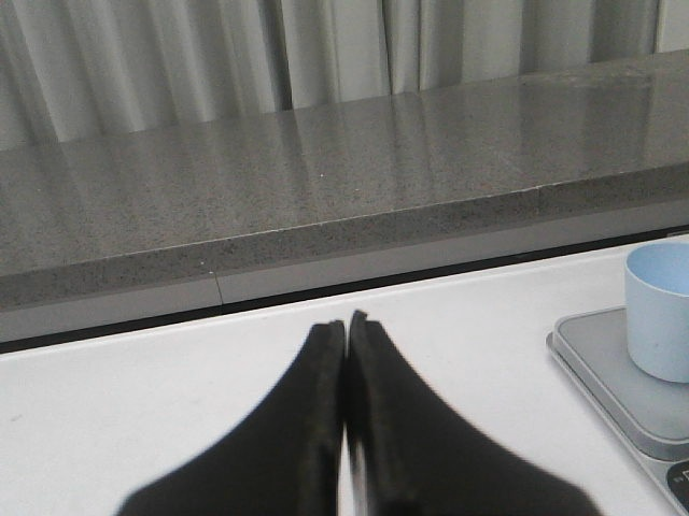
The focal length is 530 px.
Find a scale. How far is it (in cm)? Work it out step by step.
Pixel: (644, 409)
Edge pixels: (611, 427), (668, 381)
Span in the image = sqrt((668 - 611)^2 + (427 - 381)^2) = 73 px
Real span ≈ 5.4 cm
Depth = focal length * real span / span in the image = 530 * 5.4 / 73 = 39.2 cm
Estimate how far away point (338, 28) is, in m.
1.10
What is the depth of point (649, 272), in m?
0.40
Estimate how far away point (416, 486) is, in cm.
6.1
